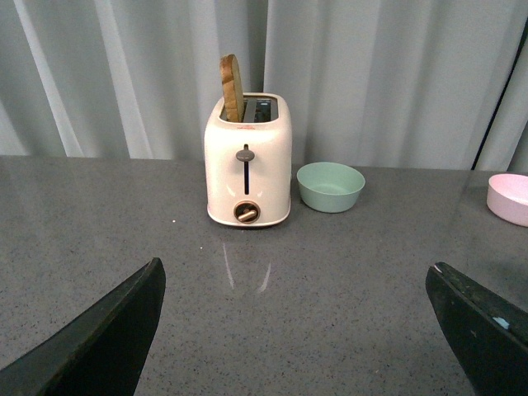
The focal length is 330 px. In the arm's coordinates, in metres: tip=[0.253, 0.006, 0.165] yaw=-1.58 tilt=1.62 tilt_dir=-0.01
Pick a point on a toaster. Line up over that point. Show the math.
Toaster: at (248, 153)
Spot straight below the gripper: below the picture
Error right in the picture ≈ -0.026 m
Error up in the picture ≈ 0.335 m
Picture right, in the arm's axes = (cos(yaw), sin(yaw)) = (cos(-1.58), sin(-1.58)) = (-0.009, -1.000)
Picture up, in the arm's axes = (-sin(yaw), cos(yaw)) = (1.000, -0.009)
Move = error right × picture right + error up × picture up = -0.026 × (-0.009, -1.000) + 0.335 × (1.000, -0.009) = (0.335, 0.023) m
New position = tip + move = (0.253, 0.006) + (0.335, 0.023) = (0.588, 0.029) m
Distance to move = √(0.335² + 0.023²) = 0.336 m
Lined up already (within 0.02 m)? 0.336 ≥ 0.02, so no
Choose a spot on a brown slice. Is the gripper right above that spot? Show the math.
Brown slice: at (232, 84)
Spot straight below the gripper: below the picture
Error right in the picture ≈ -0.054 m
Error up in the picture ≈ 0.426 m
Picture right, in the arm's axes = (cos(yaw), sin(yaw)) = (cos(-1.58), sin(-1.58)) = (-0.009, -1.000)
Picture up, in the arm's axes = (-sin(yaw), cos(yaw)) = (1.000, -0.009)
Move = error right × picture right + error up × picture up = -0.054 × (-0.009, -1.000) + 0.426 × (1.000, -0.009) = (0.426, 0.050) m
New position = tip + move = (0.253, 0.006) + (0.426, 0.050) = (0.679, 0.056) m
Distance to move = √(0.426² + 0.050²) = 0.429 m
Lined up (within 0.02 m)? 0.429 ≥ 0.02, so no
